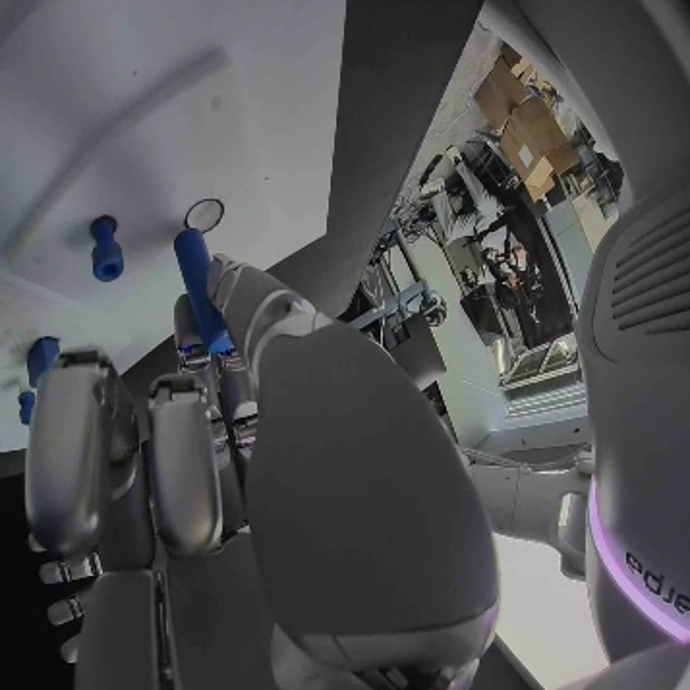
Which is nearer to us in this shot, pixel x=468, y=172 or pixel x=115, y=265?

pixel x=115, y=265

Where along the depth axis is pixel x=312, y=227, counting from the camera (cm)?

21.3cm

Tell me the distance from the viewpoint to pixel x=190, y=182. Report lengths in cm.

9.4cm

Which sits in front relative to the camera, pixel x=327, y=227 or pixel x=339, y=84?

pixel x=339, y=84

Measure pixel x=312, y=227 to pixel x=339, y=84, straight line. Report lengths in cm.

11.2cm

How much is the distance from pixel x=468, y=172 to pixel x=431, y=296 (cm)?

146.5cm

